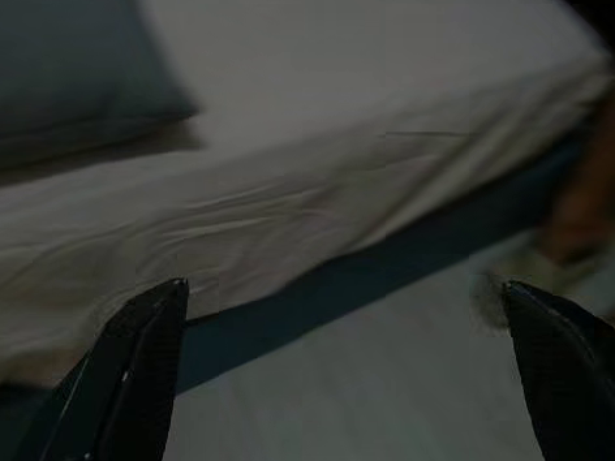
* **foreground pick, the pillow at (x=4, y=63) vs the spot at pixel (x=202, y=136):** The pillow at (x=4, y=63)
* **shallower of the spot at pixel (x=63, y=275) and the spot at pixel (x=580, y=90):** The spot at pixel (x=63, y=275)
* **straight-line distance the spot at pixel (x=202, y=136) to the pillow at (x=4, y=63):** 0.201 m
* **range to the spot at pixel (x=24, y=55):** 0.479 m
